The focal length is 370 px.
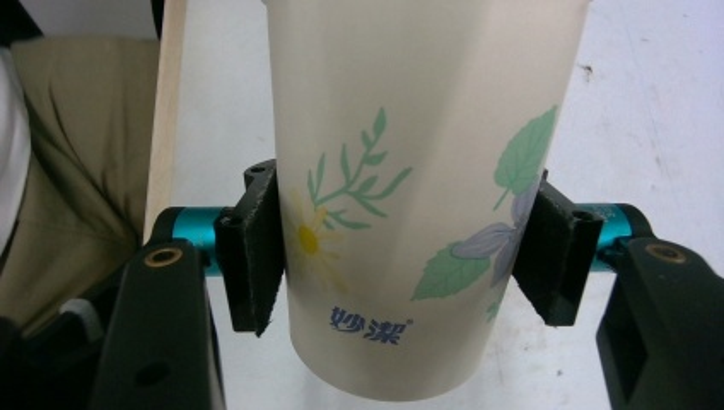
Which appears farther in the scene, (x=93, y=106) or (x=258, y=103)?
(x=93, y=106)

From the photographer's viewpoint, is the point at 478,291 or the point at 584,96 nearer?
the point at 478,291

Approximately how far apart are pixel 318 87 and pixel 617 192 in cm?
23.3

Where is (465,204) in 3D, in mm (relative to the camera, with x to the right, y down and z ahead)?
(19, 0, 68)

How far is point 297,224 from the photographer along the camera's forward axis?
7.9cm

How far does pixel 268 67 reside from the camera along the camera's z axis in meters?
0.216

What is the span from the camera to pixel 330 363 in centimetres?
9.1

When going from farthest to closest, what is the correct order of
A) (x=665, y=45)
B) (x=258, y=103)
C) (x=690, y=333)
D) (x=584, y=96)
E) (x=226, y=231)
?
(x=665, y=45) → (x=584, y=96) → (x=258, y=103) → (x=226, y=231) → (x=690, y=333)

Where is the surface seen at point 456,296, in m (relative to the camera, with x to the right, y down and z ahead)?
(0.020, 0.020, 0.079)

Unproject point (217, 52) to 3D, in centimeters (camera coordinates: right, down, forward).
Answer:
(-8.3, -8.8, 21.4)

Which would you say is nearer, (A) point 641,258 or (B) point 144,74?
(A) point 641,258

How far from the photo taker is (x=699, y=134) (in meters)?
0.249

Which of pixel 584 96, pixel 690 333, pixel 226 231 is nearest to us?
pixel 690 333

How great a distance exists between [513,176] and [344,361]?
0.057 m

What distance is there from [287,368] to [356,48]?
0.160m

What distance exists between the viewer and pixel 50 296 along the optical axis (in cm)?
24.6

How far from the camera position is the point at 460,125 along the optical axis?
6.1 cm

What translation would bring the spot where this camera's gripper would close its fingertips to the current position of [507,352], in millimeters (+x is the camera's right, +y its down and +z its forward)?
(67, 71, 80)

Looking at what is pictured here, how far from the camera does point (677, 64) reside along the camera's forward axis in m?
0.263

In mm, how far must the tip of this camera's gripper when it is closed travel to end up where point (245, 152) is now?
119

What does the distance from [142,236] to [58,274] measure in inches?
2.49

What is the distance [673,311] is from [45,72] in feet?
1.273

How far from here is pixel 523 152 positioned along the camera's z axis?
0.222 feet

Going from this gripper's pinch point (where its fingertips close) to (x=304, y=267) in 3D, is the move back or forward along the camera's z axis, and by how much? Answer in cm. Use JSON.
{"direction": "back", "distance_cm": 2.9}

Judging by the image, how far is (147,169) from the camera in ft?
0.970

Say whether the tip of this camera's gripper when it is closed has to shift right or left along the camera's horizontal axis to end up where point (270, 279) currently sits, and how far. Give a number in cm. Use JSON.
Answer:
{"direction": "left", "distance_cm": 3.0}

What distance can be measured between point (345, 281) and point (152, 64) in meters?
0.319
